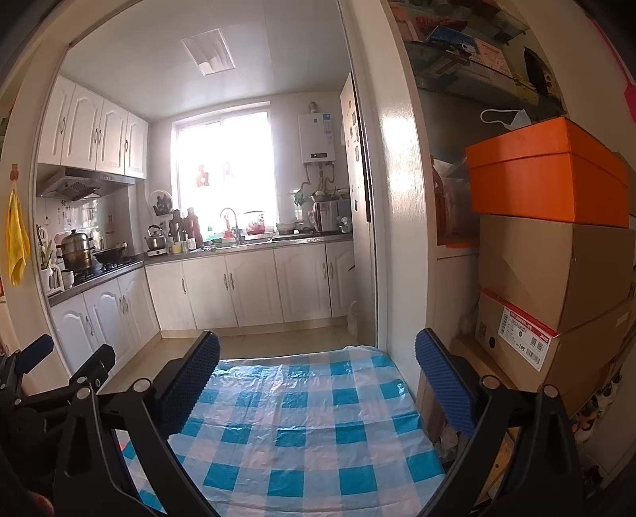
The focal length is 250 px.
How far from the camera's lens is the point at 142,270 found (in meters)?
1.759

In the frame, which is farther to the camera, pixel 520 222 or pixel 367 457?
pixel 367 457

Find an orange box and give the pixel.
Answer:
(545, 175)

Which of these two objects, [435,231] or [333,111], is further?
[333,111]

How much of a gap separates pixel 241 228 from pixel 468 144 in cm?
218.1

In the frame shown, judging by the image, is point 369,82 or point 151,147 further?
point 151,147

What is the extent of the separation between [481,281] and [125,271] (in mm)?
2170

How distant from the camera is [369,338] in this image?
53.40 inches

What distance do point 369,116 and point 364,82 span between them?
0.105 m

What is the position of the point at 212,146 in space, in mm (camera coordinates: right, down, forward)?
(-1152, -1255, 2240)

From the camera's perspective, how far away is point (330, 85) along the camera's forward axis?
2.017 m

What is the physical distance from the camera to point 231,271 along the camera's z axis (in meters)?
1.894

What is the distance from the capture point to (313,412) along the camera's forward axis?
44.0cm

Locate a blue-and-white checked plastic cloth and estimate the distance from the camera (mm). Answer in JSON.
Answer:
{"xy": [302, 418], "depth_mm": 424}

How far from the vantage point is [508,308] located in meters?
0.271

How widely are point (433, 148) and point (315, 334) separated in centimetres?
169.1

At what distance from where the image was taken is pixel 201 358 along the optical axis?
8.8 centimetres

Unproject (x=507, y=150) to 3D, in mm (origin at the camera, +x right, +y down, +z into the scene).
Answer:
(249, -151, 228)

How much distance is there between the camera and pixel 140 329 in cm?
161.7
